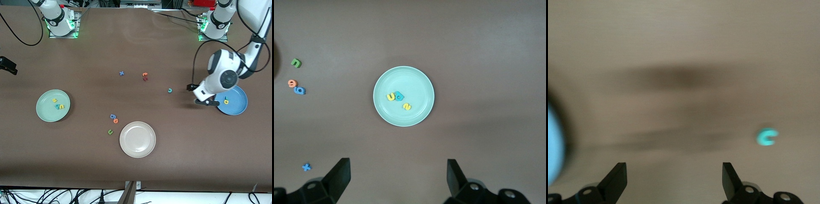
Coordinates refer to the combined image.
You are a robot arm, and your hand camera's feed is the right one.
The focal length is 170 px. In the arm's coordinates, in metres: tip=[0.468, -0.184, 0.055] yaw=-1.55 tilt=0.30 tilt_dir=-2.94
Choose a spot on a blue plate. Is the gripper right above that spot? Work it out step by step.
Blue plate: pixel (553, 145)
Where the gripper would land: (674, 132)
Error right in the image ≈ -0.145 m
Error up in the image ≈ 0.002 m
Image right, in the arm's axes = (cos(yaw), sin(yaw)) = (cos(-1.55), sin(-1.55)) = (0.021, -1.000)
Image up, in the arm's axes = (-sin(yaw), cos(yaw)) = (1.000, 0.021)
Move = error right × image right + error up × image up = -0.145 × (0.021, -1.000) + 0.002 × (1.000, 0.021) = (-0.001, 0.145) m
New position = tip + move = (0.468, -0.184) + (-0.001, 0.145) = (0.467, -0.039) m
Distance to move = √((-0.001)² + 0.145²) = 0.145 m
Lined up (within 0.02 m)? 0.145 ≥ 0.02, so no
